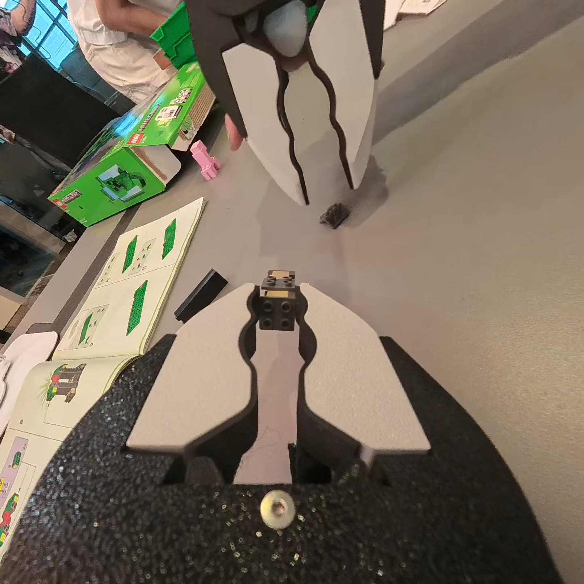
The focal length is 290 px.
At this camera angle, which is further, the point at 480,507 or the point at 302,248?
the point at 302,248

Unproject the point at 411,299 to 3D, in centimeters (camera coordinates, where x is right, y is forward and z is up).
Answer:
(6.2, 15.7, -0.4)

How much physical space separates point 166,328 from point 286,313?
164 mm

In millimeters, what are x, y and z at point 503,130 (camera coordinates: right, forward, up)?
(127, 190, 97)

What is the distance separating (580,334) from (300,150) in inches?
10.41

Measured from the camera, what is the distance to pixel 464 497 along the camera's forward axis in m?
0.055

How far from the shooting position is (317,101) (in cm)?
34.6

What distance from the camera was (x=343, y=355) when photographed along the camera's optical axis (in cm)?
8.8

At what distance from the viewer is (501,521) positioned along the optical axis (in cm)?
5.2

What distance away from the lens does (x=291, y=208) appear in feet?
0.837

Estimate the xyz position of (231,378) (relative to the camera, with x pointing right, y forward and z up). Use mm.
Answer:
(-17, 77, -24)

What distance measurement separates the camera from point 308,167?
0.278 metres

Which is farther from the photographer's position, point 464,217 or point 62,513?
point 464,217

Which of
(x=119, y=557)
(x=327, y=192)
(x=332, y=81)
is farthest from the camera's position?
(x=327, y=192)

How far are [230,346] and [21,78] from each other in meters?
1.699

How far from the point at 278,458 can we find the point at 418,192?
0.588 feet

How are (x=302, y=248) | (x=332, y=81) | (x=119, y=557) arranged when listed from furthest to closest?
(x=302, y=248) → (x=332, y=81) → (x=119, y=557)

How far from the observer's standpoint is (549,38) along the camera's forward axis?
0.707 ft

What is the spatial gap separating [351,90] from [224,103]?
7.0 cm

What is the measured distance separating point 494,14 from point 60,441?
0.500m

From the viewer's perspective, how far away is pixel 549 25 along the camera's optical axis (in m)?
0.222

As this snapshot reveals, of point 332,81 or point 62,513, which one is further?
point 332,81

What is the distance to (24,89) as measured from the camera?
1.115m
